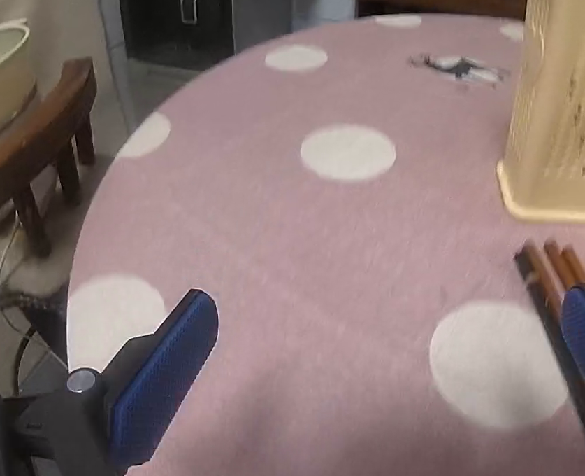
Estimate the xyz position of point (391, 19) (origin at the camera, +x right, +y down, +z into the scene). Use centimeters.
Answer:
(13.1, -30.3, 53.2)

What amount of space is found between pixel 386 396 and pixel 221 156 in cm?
21.0

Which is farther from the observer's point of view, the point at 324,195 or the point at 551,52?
the point at 324,195

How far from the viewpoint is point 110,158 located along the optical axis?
550 millimetres

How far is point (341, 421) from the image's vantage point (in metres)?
0.17

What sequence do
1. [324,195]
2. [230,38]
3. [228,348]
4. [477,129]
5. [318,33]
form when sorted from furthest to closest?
1. [230,38]
2. [318,33]
3. [477,129]
4. [324,195]
5. [228,348]

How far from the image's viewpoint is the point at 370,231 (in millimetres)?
246

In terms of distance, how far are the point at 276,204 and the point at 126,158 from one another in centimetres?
13.9

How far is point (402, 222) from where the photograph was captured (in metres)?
0.25

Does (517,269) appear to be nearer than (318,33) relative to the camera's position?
Yes

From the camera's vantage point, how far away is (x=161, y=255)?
24.6cm

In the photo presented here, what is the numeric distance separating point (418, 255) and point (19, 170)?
1.102 ft

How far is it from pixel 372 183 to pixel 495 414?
16.8cm

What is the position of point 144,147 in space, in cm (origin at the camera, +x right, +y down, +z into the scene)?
(-12.3, -6.8, 33.1)

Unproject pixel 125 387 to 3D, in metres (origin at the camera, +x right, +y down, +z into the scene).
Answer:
(-0.034, 0.030, 0.078)

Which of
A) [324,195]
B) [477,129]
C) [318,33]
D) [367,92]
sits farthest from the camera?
[318,33]

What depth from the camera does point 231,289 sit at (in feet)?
0.74

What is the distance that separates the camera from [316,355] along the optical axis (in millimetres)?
193

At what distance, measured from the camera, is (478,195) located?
10.21 inches

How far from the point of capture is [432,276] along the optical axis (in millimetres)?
217

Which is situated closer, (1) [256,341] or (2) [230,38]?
(1) [256,341]

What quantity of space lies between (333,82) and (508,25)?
13.62 inches

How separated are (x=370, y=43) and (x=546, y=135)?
1.069 ft
